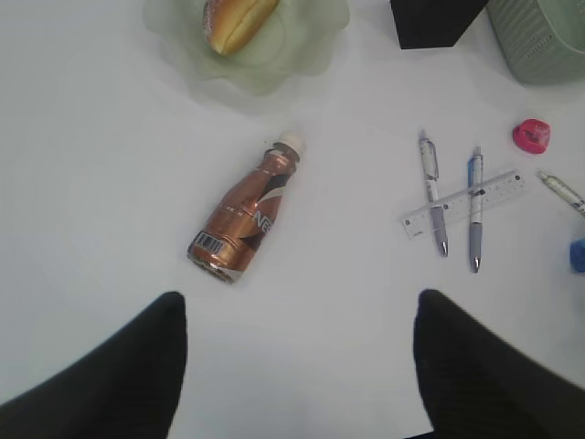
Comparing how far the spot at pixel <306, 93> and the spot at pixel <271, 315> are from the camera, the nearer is the spot at pixel <271, 315>.
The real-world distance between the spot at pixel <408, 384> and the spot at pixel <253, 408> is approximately 15.6 cm.
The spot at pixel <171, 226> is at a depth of 46.6 cm.
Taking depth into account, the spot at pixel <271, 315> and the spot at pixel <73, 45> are 36.6 cm apart.
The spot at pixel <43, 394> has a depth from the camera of 7.3 cm.
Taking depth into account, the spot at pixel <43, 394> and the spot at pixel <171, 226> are 40.1 cm apart.
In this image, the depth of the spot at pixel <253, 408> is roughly 43.3 cm.
